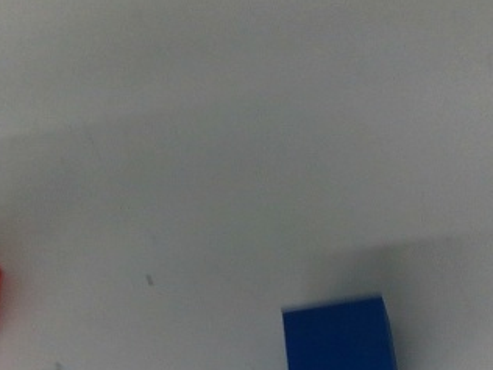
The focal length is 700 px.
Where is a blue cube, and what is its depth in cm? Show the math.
Location: (337, 333)
Endpoints: (289, 367), (393, 350)
Apparent size = √((393 - 289)² + (367 - 350)²) = 105 px
True size ≈ 4.8 cm
Distance from the camera = focal length · true size / apparent size = 700 · 4.8 / 105 = 32.0 cm
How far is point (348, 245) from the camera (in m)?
0.415
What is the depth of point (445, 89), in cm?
43.6
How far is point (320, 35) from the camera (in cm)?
47.3
